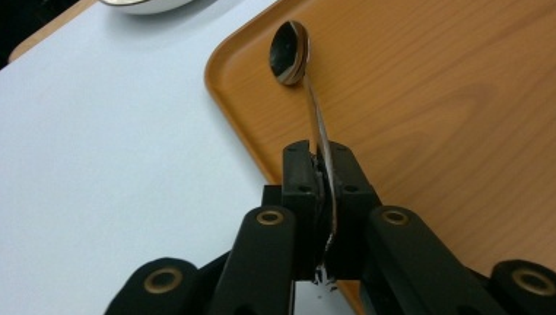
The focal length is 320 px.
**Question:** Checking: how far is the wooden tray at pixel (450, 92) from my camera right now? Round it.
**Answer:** 16 cm

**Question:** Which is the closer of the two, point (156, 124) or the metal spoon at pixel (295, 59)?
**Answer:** the metal spoon at pixel (295, 59)

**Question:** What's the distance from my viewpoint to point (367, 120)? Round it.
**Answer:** 17 cm

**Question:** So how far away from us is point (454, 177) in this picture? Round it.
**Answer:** 14 cm

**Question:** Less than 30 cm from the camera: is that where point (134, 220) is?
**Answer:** yes

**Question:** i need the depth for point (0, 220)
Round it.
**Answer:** 25 cm

